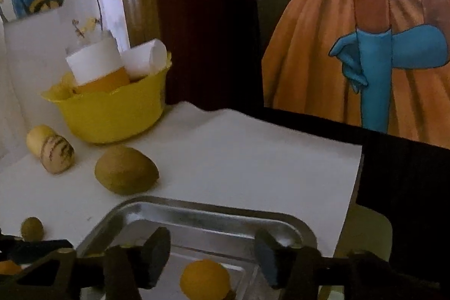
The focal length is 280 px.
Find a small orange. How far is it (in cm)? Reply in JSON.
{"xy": [205, 280], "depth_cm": 18.2}
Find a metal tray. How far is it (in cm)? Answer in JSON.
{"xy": [220, 234], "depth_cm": 24.8}
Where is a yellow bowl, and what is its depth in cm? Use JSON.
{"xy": [121, 114], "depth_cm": 37.8}
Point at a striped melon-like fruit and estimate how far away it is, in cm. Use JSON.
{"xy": [57, 152], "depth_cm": 35.6}
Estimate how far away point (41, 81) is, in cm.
41.9
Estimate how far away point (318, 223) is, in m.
0.257
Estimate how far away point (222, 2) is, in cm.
58.4
